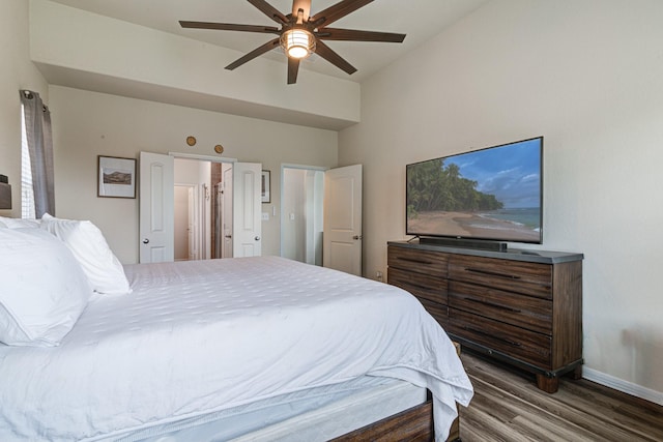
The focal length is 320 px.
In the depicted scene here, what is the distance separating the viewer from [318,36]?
8.14ft

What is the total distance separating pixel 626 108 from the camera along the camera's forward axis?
2186 millimetres

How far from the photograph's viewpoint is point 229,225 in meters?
4.64

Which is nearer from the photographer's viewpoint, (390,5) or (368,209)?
(390,5)

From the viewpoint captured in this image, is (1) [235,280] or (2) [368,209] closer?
(1) [235,280]

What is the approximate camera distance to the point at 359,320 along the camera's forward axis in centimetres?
139

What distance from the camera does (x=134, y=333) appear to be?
1040 millimetres

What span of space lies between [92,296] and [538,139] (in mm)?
2960

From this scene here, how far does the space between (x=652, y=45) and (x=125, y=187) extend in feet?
16.3

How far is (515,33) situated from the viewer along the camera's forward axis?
2.85 m

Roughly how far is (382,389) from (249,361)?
662 millimetres

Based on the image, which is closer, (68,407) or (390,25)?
(68,407)

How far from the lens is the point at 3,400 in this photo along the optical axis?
82 centimetres

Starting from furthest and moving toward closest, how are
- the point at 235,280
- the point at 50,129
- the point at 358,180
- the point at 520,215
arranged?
the point at 358,180 → the point at 50,129 → the point at 520,215 → the point at 235,280

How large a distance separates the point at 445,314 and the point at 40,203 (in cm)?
355

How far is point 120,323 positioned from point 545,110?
3.18 metres

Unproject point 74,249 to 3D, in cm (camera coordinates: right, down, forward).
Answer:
(-120, 13, 149)

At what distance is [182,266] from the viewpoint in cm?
252

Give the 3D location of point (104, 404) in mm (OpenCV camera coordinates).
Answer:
(-657, 530, 929)

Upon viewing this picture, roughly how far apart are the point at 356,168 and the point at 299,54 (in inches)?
93.9

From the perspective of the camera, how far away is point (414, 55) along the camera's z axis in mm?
3900

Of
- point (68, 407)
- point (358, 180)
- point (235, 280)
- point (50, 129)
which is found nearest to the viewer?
point (68, 407)

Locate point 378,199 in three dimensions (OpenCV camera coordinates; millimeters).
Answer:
(667, -308, 4547)
